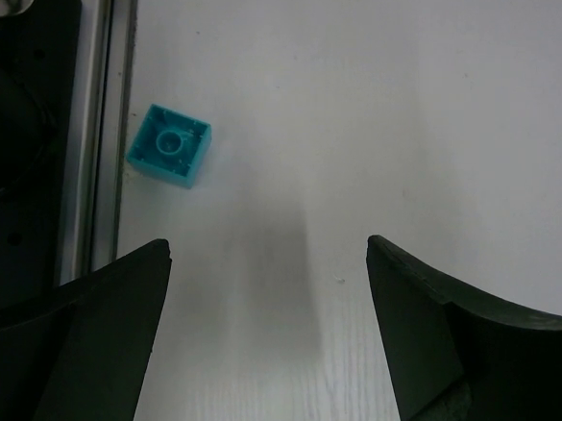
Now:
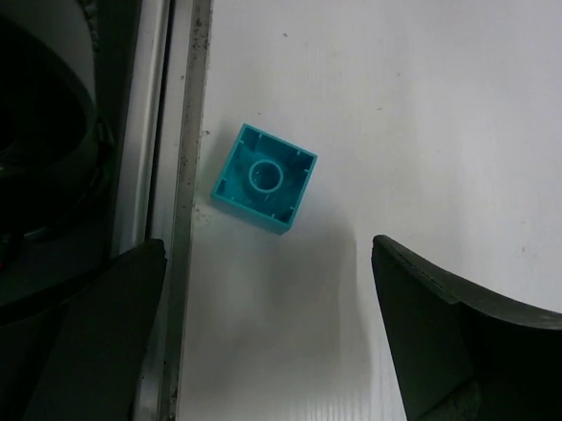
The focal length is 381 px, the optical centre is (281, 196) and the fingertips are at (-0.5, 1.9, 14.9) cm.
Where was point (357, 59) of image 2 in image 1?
[258, 47]
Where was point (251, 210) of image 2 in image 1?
[161, 170]
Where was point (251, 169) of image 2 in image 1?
[158, 138]
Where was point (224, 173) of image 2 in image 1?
[136, 142]
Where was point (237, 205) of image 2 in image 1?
[151, 166]
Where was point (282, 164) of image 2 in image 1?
[188, 133]
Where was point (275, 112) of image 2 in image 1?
[187, 95]
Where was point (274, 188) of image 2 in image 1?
[176, 151]
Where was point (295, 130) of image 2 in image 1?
[203, 107]
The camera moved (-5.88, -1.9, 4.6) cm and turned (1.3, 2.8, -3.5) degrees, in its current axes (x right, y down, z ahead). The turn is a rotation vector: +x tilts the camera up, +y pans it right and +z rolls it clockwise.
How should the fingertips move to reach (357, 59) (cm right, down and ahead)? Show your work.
Same point in image 1: (258, 47)
Lens distortion: small
Corrected for the turn = (258, 47) rotated by (-1.3, -2.8, 3.5) degrees = (248, 55)
Disparity in x = 248 - 357 = -109 px
Pixels from centre = 248 - 281 = -33 px
Depth = (focal length * move right - pixels from centre * move ahead) / disparity = (381 * (-5.88) - (-33) * 4.6) / (-109) = (-2240.28 - (-151.8)) / (-109) = -2088.48 / (-109) = 19.2 cm
Right of the camera = (x - centre x) * depth / focal length = (357 - 281) * 19.2 / 381 = 3.8 cm
Down from the camera = (y - centre y) * depth / focal length = (59 - 196) * 19.2 / 381 = -6.9 cm
Offset = (right, down, depth) - fingertips = (3.8, -6.9, 19.2) - (-0.5, 1.9, 14.9) = (4.3, -8.8, 4.3) cm
Is that point where the fingertips would close? no
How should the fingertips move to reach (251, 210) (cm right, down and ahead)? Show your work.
Same point in image 1: (161, 170)
Lens distortion: small
Corrected for the turn = (161, 170) rotated by (-1.3, -2.8, 3.5) degrees = (142, 170)
Disparity in x = 142 - 251 = -109 px
Pixels from centre = 142 - 281 = -139 px
Depth = (focal length * move right - pixels from centre * move ahead) / disparity = (381 * (-5.88) - (-139) * 4.6) / (-109) = (-2240.28 - (-639.4)) / (-109) = -1600.88 / (-109) = 14.7 cm
Right of the camera = (x - centre x) * depth / focal length = (251 - 281) * 14.7 / 381 = -1.2 cm
Down from the camera = (y - centre y) * depth / focal length = (210 - 196) * 14.7 / 381 = 0.5 cm
Offset = (right, down, depth) - fingertips = (-1.2, 0.5, 14.7) - (-0.5, 1.9, 14.9) = (-0.7, -1.4, -0.2) cm
Is that point where the fingertips would close? maybe
